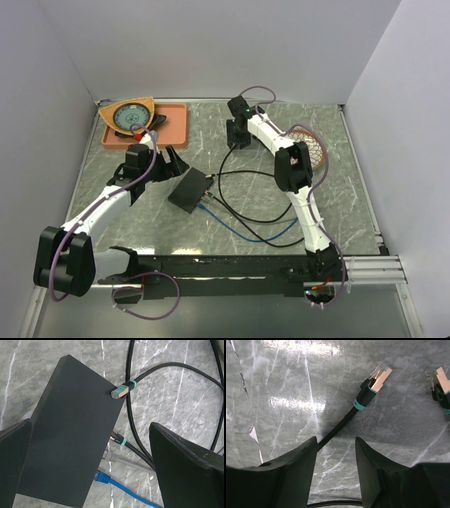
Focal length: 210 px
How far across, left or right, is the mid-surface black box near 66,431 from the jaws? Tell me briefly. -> Best guess: 1.2 inches to the left.
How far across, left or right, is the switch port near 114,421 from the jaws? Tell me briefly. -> Best guess: 1.1 inches to the right.
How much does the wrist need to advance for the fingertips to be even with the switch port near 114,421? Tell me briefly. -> Around 3.0 inches to go.
